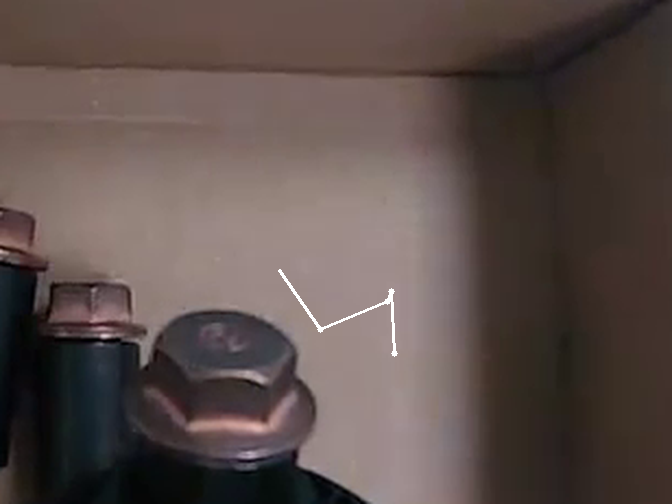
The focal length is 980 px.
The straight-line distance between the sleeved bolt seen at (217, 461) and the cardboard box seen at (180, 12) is 7.9 cm.
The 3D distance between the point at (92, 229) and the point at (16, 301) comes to 2.1 cm.
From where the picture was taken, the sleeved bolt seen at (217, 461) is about 10.6 cm away.
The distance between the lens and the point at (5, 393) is 15.4 cm.
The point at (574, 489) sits 17.8 cm from the camera.
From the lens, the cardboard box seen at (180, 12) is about 15.6 cm away.
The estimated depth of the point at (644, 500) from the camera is 15.9 cm.
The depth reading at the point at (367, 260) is 17.8 cm.
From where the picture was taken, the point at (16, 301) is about 15.6 cm away.
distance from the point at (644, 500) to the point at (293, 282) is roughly 6.8 cm
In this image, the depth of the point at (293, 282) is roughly 17.6 cm.
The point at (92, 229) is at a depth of 17.1 cm.
